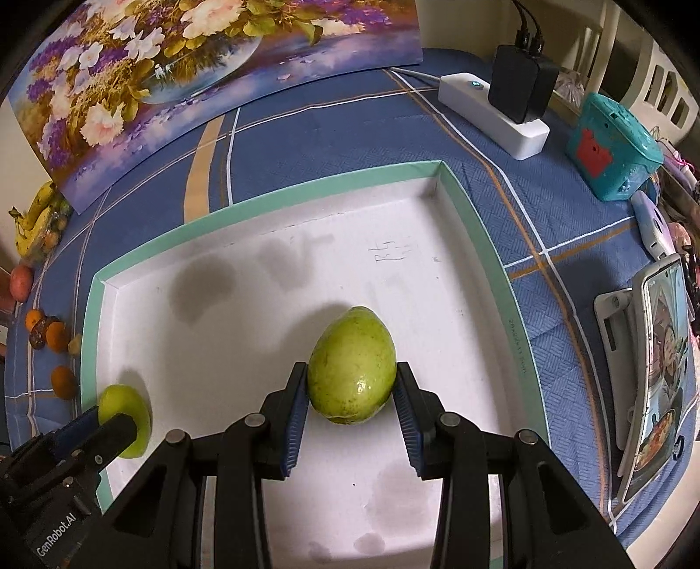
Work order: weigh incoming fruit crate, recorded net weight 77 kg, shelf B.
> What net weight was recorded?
77 kg
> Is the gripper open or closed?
Partly open, around a fruit
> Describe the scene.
A table with a blue striped cloth holds a shallow white tray with a pale green rim, and black gripper jaws reach in from the bottom edge. Green fruits are in the tray, with more fruit off to the left. A floral picture, a white power strip, a teal container and a propped-up phone surround the tray.
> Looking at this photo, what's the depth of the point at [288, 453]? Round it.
7 cm.
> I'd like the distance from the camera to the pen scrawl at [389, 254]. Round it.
15 cm.
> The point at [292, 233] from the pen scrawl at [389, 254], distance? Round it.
6 cm.
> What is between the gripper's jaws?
A green oval fruit
